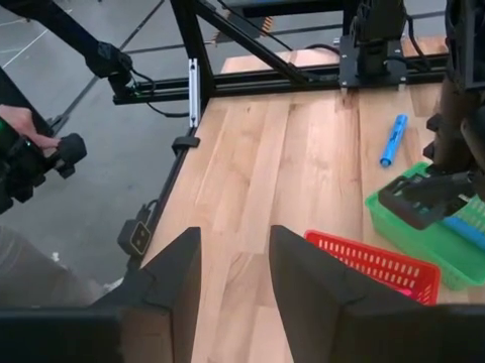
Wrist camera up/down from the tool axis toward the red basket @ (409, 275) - down
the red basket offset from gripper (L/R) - 23.3 centimetres to the right
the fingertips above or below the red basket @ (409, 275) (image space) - above
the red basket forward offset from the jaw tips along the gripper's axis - 22.9 centimetres
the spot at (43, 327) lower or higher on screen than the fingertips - lower
